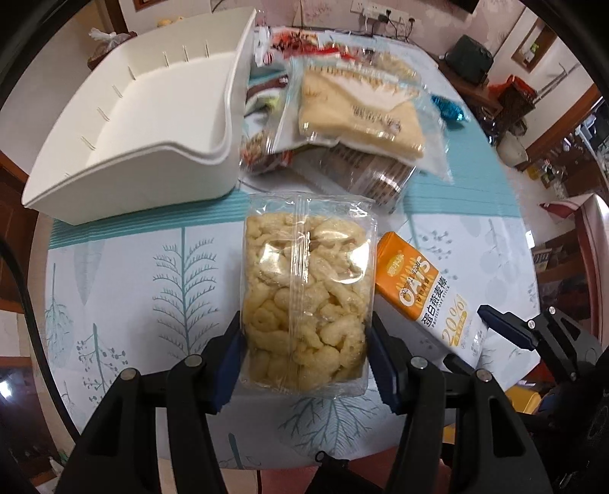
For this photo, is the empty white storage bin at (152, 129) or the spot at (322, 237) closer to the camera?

The spot at (322, 237)

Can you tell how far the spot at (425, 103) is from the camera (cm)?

17.2 cm

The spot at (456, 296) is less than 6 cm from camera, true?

No

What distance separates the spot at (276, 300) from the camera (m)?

0.099 m

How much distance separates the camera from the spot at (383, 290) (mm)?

125 mm

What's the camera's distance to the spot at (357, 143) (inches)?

6.1 in

